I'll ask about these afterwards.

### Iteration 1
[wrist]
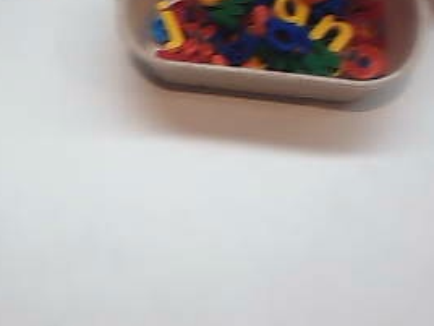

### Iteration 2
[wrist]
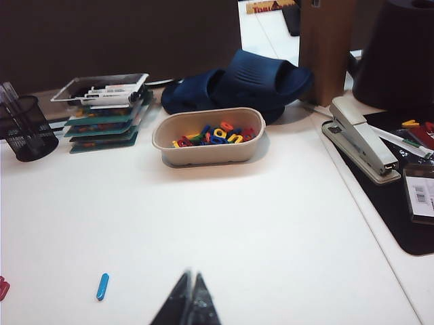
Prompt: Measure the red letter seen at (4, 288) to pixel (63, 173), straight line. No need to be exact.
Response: ~0.23 metres.

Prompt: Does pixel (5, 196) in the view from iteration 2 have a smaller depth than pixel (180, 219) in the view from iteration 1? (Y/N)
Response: N.

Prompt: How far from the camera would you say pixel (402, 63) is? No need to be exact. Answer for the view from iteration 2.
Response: ~0.53 metres.

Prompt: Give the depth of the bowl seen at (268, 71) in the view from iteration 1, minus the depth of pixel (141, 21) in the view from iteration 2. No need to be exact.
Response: -0.23 metres.

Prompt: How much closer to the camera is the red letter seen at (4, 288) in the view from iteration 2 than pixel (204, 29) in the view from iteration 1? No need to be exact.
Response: 0.11 metres.

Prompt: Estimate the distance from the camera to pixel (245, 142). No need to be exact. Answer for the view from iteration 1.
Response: ~0.48 metres.

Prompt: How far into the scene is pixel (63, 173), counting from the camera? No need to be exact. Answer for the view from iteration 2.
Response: ~0.56 metres.

